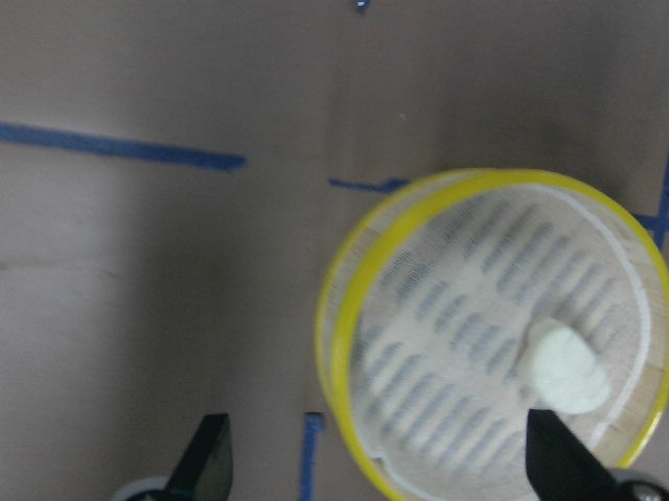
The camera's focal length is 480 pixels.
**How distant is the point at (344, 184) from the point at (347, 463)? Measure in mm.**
Roughly 208 mm

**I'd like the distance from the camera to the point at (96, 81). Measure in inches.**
Roughly 11.6 in

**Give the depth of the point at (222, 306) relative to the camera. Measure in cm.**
Roughly 32.8 cm

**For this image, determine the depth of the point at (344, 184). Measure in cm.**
Roughly 32.8 cm

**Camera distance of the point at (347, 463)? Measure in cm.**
Roughly 36.3 cm

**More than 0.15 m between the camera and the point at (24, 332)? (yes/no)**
Yes

